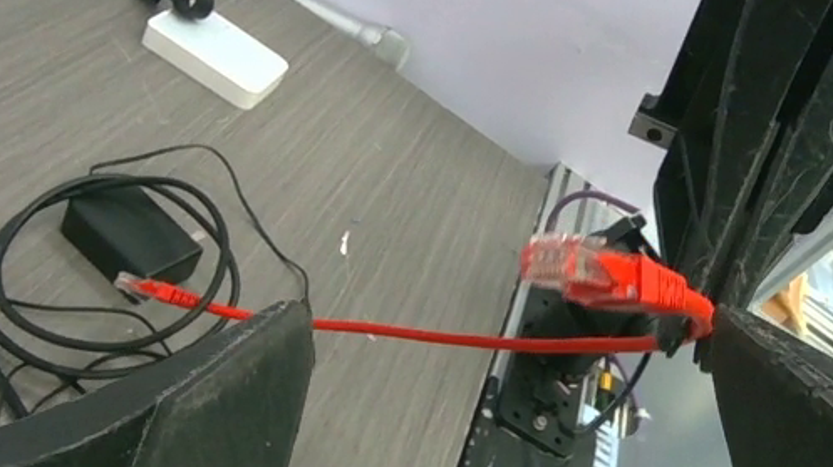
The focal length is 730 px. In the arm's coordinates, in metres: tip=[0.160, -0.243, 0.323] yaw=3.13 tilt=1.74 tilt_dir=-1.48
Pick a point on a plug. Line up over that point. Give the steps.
Plug: at (574, 265)
Spot straight below the gripper: below the picture
Offset right in the picture ≈ -0.003 m
Offset up in the picture ≈ -0.012 m (measured parallel to the ground, though from here the point appears above the landing spot)
Picture right, in the arm's axes = (cos(yaw), sin(yaw)) = (cos(3.13), sin(3.13)) = (-1.000, 0.012)
Picture up, in the arm's axes = (-sin(yaw), cos(yaw)) = (-0.012, -1.000)
Move = offset right · picture right + offset up · picture up = -0.003 · (-1.000, 0.012) + (-0.012) · (-0.012, -1.000) = (0.003, 0.012) m
New position = tip + move = (0.160, -0.243) + (0.003, 0.012) = (0.163, -0.231) m
Length of the move = √(0.003² + 0.012²) = 0.012 m
Lined up already (within 0.02 m)? 0.012 < 0.02, so yes
